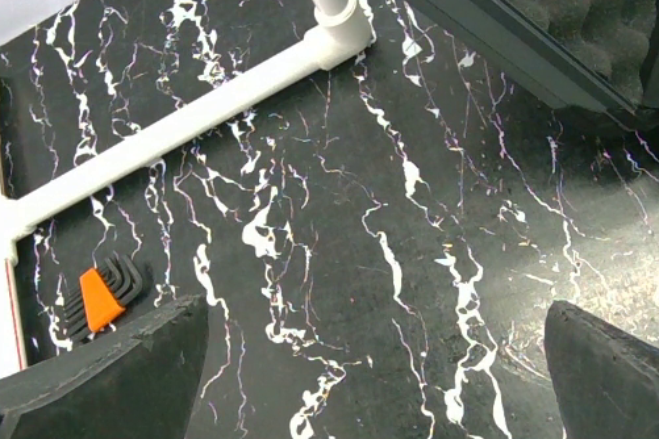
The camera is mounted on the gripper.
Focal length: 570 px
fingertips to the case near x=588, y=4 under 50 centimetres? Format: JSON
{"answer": true}
